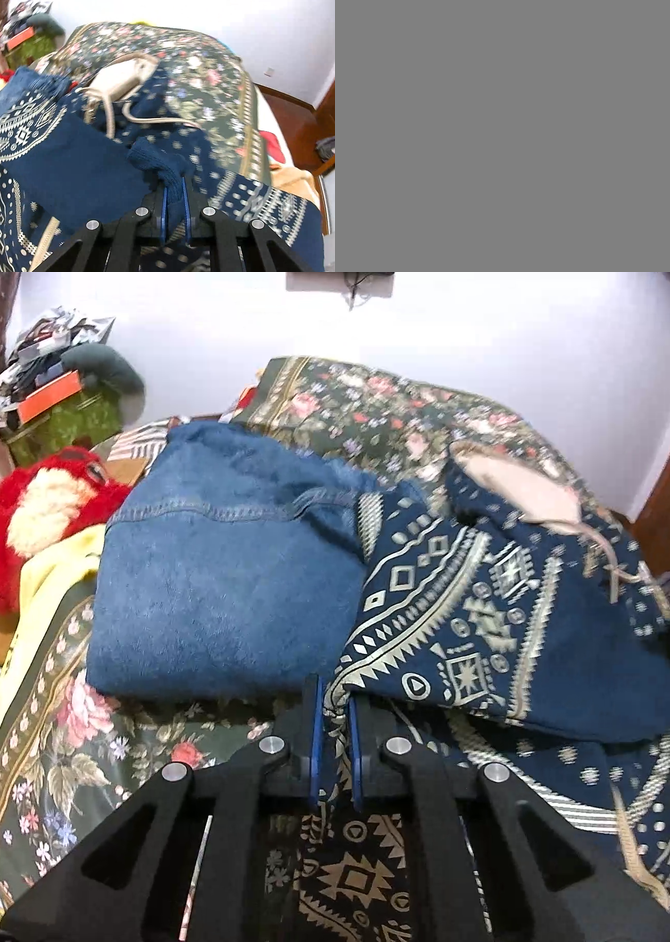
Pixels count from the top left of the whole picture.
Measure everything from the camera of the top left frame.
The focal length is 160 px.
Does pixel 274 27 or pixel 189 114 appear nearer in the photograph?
pixel 189 114

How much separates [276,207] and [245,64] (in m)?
1.463

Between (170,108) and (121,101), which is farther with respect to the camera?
(170,108)

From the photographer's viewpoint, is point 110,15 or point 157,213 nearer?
point 157,213

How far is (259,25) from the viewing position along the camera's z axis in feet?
3.057

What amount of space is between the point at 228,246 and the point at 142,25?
0.748 metres

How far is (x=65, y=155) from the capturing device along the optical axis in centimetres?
17.8

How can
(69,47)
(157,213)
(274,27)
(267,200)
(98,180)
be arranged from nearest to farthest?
(157,213), (98,180), (267,200), (69,47), (274,27)

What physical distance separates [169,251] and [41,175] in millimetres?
189

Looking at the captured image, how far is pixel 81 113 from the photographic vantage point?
0.675ft

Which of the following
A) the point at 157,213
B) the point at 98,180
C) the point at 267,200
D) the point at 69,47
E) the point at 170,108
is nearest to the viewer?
the point at 157,213

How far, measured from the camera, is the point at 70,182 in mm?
160

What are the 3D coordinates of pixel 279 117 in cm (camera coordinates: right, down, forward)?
(103.7, -18.4, 119.4)

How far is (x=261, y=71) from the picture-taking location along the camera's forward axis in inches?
49.89

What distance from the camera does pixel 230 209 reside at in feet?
0.602

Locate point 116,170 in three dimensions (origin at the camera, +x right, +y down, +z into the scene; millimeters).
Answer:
(-59, 40, 174)

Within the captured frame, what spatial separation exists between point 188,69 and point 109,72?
0.718ft

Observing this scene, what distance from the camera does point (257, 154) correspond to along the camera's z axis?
249 mm

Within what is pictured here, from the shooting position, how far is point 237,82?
0.435 meters

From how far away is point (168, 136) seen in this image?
0.740ft

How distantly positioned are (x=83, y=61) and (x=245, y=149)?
535mm

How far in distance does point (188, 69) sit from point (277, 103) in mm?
1452

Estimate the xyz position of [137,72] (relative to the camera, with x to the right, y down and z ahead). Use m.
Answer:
(-0.057, -0.120, 0.277)
